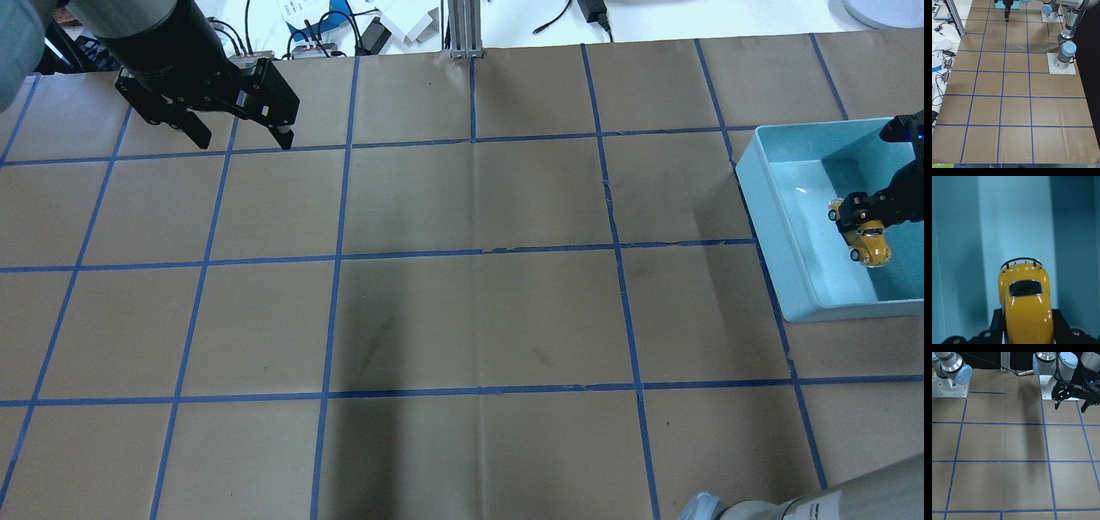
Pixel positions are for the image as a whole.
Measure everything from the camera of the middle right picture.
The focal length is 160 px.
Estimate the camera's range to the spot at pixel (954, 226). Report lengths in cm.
The depth is 21.6 centimetres.
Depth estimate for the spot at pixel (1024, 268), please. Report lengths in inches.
Approximately 6.1 inches.
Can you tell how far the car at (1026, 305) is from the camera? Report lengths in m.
The car at (1026, 305) sits about 0.133 metres away.
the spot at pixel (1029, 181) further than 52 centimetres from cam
Nope
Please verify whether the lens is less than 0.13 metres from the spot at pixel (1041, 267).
Nope
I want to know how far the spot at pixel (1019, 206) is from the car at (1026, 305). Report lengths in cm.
Somewhere around 13.9 centimetres.
